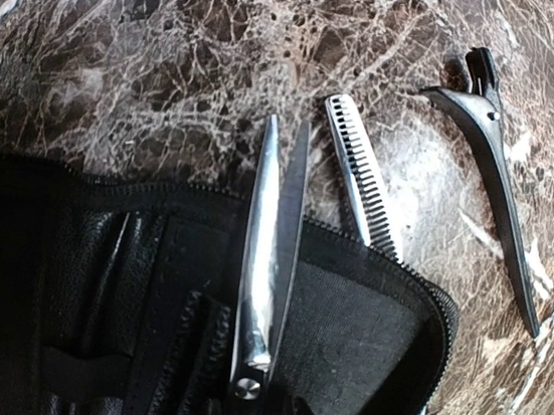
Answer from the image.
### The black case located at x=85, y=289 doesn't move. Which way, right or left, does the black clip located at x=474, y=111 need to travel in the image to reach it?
Left.

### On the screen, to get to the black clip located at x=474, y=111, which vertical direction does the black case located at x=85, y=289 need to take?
Up.

